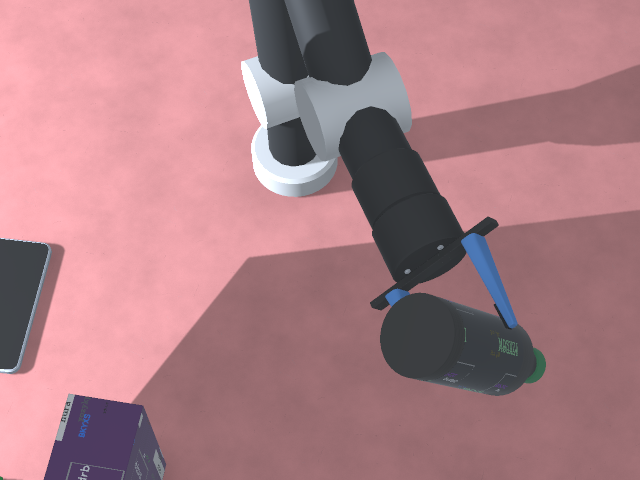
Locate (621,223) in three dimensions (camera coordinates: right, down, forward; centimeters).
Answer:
(32.9, -1.8, 134.6)

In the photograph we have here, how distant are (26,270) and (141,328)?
0.469 ft

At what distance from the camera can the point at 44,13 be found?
150.1cm

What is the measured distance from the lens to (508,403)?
1247 millimetres

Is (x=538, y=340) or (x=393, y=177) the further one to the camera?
(x=538, y=340)

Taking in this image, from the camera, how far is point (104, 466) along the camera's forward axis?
105.5cm

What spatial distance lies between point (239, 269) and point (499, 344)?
18.70 inches

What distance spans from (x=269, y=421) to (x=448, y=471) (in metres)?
0.185

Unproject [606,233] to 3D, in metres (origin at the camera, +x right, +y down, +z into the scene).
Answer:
(0.311, -0.007, 1.340)

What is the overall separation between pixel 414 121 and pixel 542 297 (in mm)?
259

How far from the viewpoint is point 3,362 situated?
49.99 inches

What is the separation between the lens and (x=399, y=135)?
3.339 feet

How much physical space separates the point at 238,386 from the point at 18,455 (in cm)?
22.9

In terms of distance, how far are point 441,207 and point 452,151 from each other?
429 millimetres

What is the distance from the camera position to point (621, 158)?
4.547 feet

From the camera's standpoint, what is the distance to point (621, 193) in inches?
53.70

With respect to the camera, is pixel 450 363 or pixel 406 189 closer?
pixel 450 363

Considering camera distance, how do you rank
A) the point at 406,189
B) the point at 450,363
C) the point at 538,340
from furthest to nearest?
the point at 538,340 > the point at 406,189 > the point at 450,363

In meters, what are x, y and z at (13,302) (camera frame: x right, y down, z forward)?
(-0.324, 0.066, 1.303)

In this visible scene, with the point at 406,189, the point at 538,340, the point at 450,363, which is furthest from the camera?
the point at 538,340

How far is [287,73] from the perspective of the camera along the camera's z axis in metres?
1.211

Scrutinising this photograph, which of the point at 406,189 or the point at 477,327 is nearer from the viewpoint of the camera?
the point at 477,327

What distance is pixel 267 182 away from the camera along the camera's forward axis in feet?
4.456
